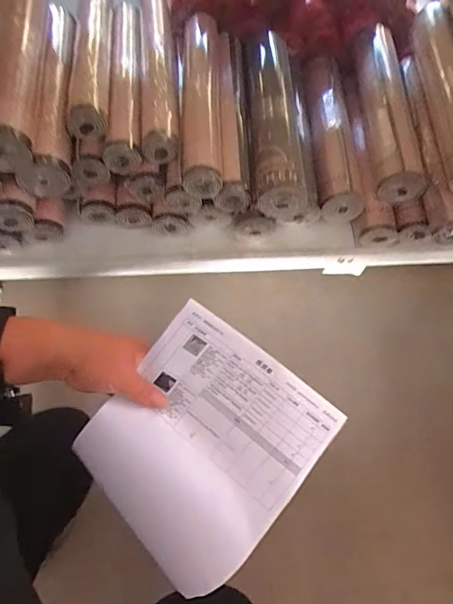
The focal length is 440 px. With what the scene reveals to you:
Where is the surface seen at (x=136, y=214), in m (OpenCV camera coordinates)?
(-0.218, -0.214, 1.064)

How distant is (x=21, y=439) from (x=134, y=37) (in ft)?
2.960

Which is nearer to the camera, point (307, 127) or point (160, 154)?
point (160, 154)

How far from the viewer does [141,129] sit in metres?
1.006

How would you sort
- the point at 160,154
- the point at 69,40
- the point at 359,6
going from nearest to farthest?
1. the point at 160,154
2. the point at 359,6
3. the point at 69,40

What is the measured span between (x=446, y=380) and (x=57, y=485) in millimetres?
988

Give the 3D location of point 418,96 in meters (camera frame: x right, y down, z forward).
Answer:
(0.439, -0.472, 1.001)

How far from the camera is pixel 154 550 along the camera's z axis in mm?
488

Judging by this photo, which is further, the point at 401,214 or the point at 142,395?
the point at 401,214

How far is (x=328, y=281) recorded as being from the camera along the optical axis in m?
1.191

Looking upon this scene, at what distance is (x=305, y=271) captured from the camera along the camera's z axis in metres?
1.181

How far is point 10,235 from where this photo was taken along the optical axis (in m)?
1.013

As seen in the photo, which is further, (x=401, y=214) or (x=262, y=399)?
(x=401, y=214)

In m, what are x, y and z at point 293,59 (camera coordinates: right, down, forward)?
(0.175, -0.631, 1.127)

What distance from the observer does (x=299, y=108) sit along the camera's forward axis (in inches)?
44.08

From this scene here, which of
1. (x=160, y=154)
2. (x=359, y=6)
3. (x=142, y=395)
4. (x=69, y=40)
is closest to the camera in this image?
(x=142, y=395)

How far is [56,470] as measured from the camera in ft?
2.128

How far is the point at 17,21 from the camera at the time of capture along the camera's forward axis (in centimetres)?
92.1

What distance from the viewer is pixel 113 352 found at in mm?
444

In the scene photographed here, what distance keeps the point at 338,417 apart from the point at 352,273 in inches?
29.68

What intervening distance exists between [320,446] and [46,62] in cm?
103.4

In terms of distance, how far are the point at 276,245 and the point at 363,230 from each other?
20.8 centimetres

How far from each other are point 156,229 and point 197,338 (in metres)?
0.681
